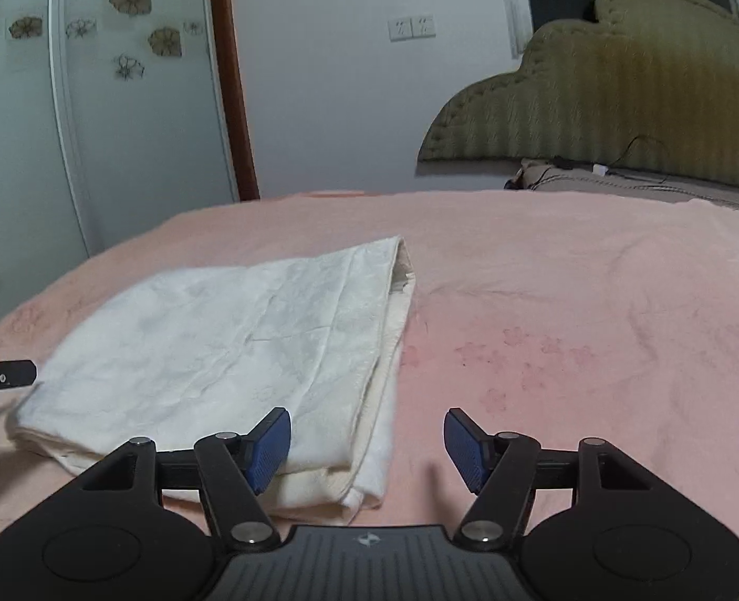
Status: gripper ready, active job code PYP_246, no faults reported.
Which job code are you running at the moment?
The active job code is PYP_246.

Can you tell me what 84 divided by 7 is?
It's 12

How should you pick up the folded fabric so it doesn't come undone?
Grip all its layers together and lift it slowly.

what depth is the pink bed cover seen at (582,298) at
Answer in millimetres. Use a full sentence.
The estimated depth of the pink bed cover seen at (582,298) from the camera is 295 mm.

Please compute the straight-line distance between the spot seen at (225,351) and the pink bed cover seen at (582,298). Answer in millimetres. Use a full sentence.
The straight-line distance between the spot seen at (225,351) and the pink bed cover seen at (582,298) is 280 mm.

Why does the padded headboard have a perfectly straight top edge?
It doesn't; its top edge is curved.

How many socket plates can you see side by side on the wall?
Two

